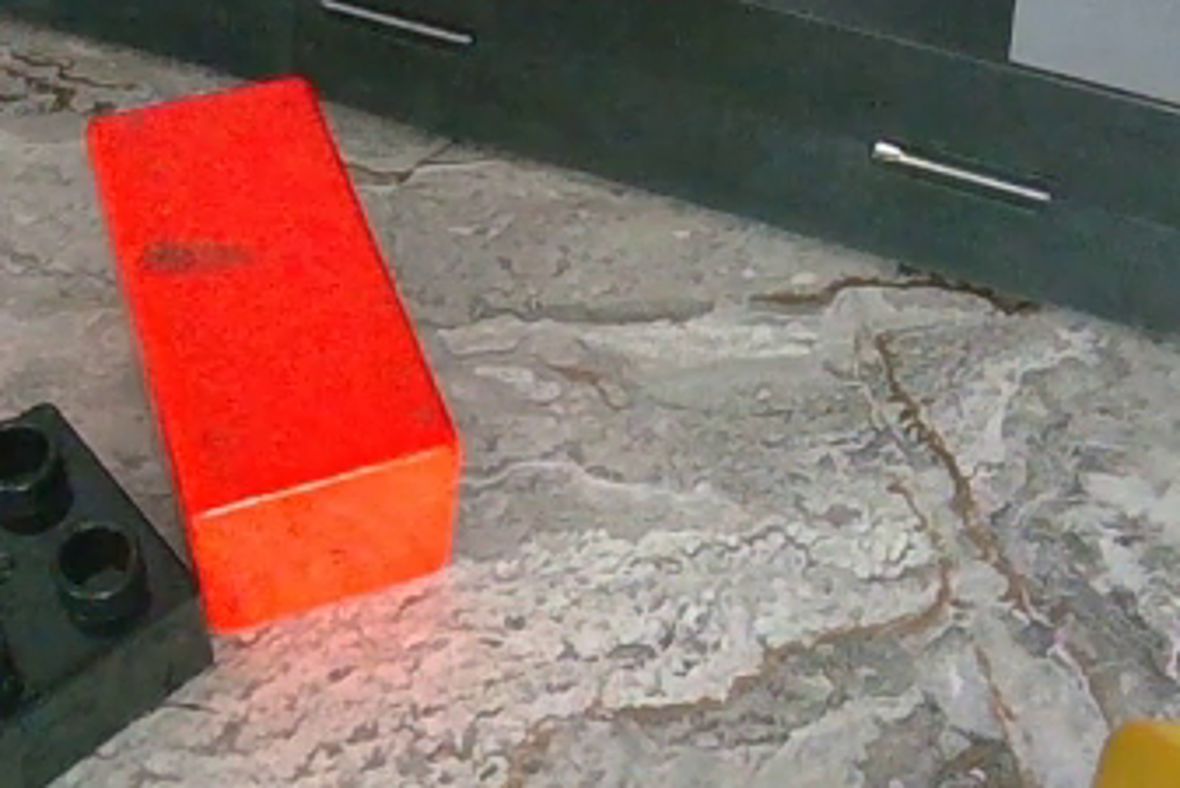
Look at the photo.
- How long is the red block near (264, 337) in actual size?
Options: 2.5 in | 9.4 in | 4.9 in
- 2.5 in
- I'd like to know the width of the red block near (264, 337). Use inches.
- 1.2 in
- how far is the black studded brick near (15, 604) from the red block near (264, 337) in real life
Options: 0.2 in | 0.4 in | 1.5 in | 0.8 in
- 1.5 in
